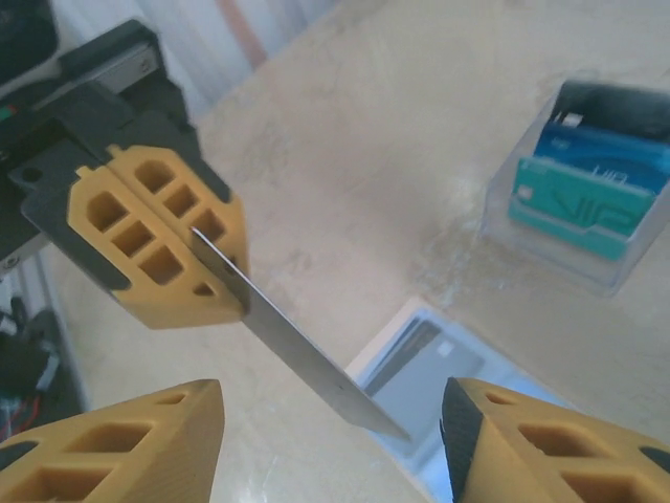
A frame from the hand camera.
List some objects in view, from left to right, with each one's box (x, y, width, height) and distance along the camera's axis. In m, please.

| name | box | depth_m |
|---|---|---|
| clear plastic box | [481, 95, 189, 201] | 0.291 |
| teal card | [508, 157, 147, 103] | 0.289 |

